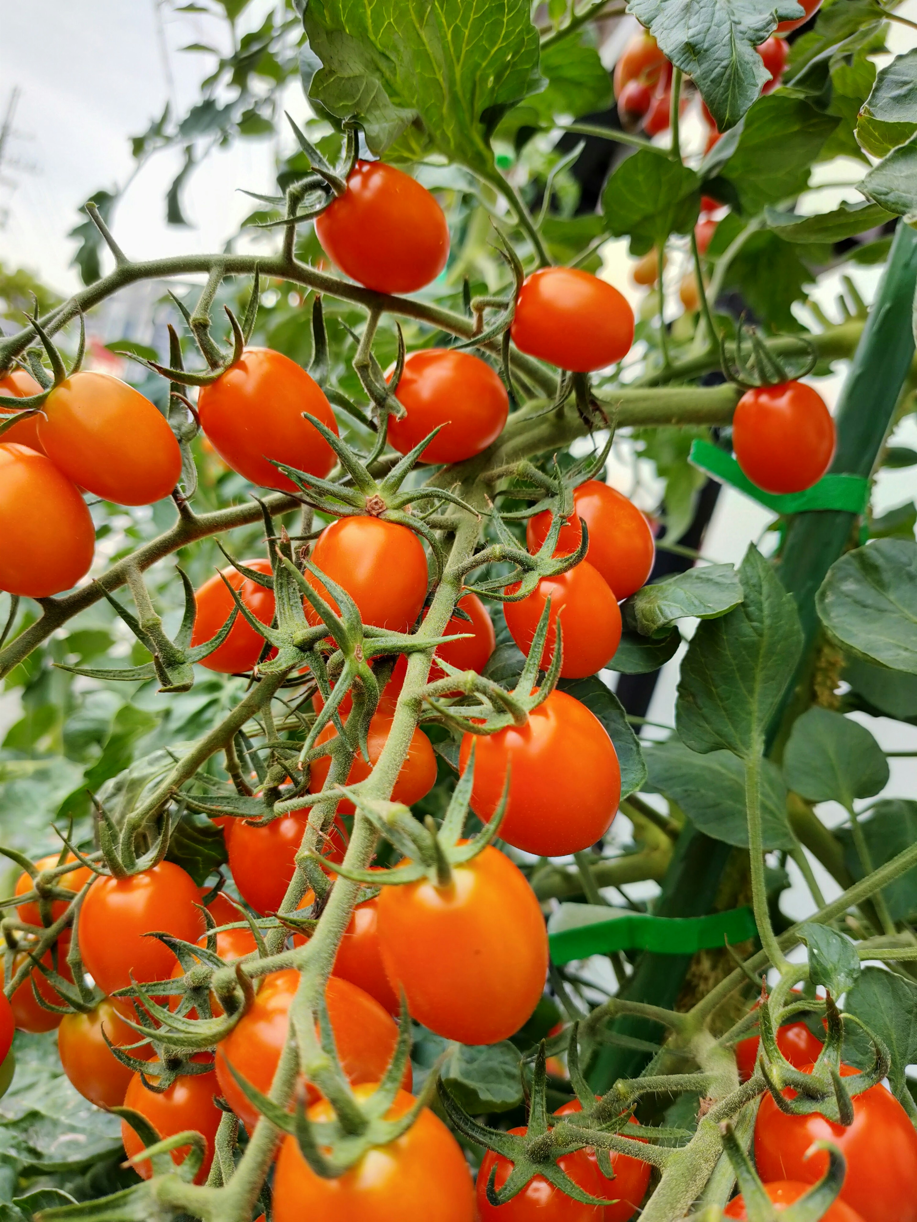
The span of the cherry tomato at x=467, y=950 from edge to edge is 2.9 centimetres.
